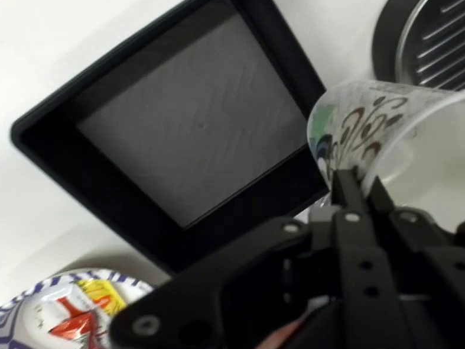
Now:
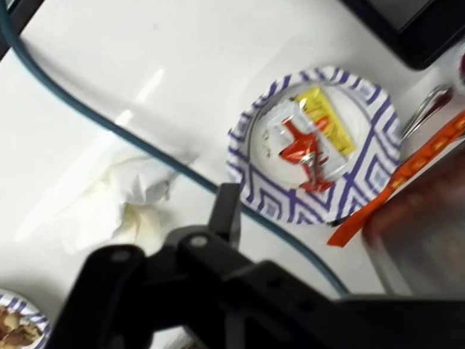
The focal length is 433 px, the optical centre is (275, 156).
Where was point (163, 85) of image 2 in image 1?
out of view
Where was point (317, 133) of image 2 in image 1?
[97, 310]
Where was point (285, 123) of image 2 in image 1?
[61, 301]
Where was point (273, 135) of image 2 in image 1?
[48, 308]
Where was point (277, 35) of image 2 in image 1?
[58, 222]
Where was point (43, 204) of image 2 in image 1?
out of view
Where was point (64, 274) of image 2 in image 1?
out of view
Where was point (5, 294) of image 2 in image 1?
out of view
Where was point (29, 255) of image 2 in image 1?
out of view
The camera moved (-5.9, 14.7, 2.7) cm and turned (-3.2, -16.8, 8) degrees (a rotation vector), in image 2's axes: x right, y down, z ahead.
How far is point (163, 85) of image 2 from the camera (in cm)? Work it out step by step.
Same point in image 1: out of view, so can't triangulate
Depth ~ 36.0 cm
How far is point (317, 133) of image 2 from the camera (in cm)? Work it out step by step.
Same point in image 1: (97, 310)
Lens distortion: small
Corrected for the turn = (97, 310) rotated by (3.2, 16.8, -8) degrees = (254, 287)
Shift in y = 287 - 133 = 154 px
Pixels from centre = 287 - 156 = 131 px
Depth = (focal length * move down - pixels from centre * move ahead) / shift = (433 * 14.7 - 131 * 2.7) / 154 = (6365.1 - 353.7) / 154 = 6011.4 / 154 = 39.0 cm
